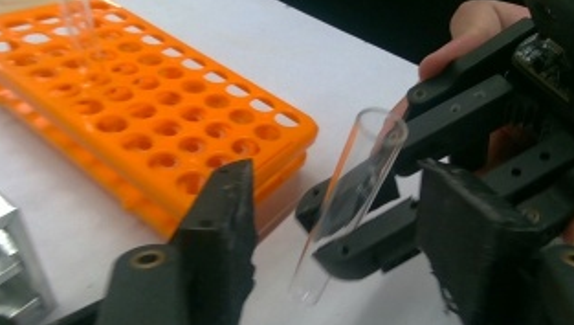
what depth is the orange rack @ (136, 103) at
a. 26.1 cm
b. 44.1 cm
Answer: a. 26.1 cm
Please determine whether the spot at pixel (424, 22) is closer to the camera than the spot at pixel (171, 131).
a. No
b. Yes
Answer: a. No
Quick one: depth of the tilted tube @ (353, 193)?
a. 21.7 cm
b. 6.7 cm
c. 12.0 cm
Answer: c. 12.0 cm
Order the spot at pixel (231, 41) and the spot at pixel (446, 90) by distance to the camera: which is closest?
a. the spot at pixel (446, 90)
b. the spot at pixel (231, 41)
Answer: a. the spot at pixel (446, 90)
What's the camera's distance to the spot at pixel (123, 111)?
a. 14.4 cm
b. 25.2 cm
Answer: b. 25.2 cm
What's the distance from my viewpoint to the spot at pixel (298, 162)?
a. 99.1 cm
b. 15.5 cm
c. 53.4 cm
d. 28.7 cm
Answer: d. 28.7 cm
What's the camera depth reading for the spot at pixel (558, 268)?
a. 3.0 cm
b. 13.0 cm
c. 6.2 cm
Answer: c. 6.2 cm
